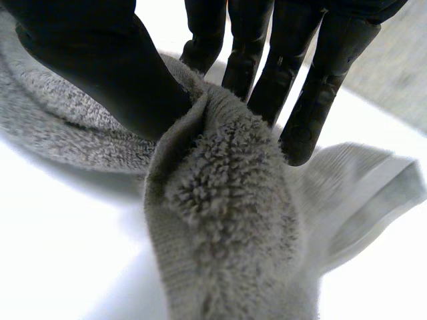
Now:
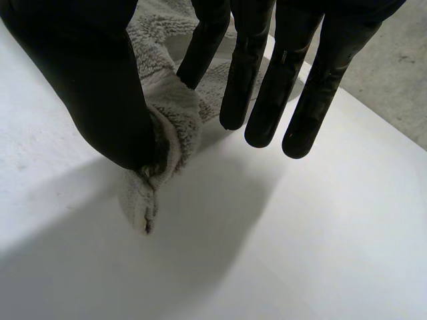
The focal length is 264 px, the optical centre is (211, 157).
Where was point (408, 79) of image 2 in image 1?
out of view
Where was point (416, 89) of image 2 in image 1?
out of view
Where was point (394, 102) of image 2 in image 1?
out of view
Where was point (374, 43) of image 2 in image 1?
out of view
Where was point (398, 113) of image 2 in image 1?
out of view
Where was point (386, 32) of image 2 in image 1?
out of view
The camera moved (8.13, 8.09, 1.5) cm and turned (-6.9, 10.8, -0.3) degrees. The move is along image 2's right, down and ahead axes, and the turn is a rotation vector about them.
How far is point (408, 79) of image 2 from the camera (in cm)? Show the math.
Match in image 1: out of view, so can't triangulate
Depth by eye: about 51.3 cm
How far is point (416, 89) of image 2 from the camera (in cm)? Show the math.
Match in image 1: out of view, so can't triangulate
Depth by eye: about 51.3 cm
